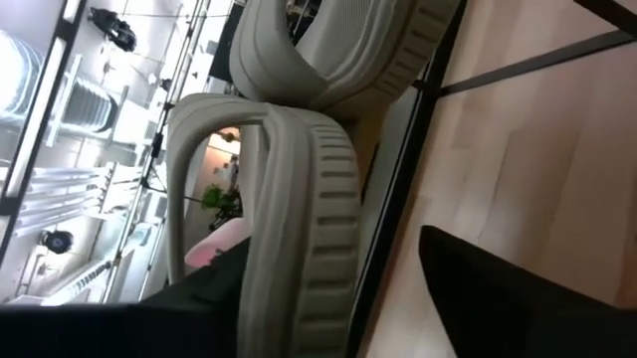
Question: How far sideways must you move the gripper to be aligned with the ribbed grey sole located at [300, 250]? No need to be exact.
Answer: The left/right gap between the gripper fingers and the ribbed grey sole located at [300, 250] measures 15 mm to the left.

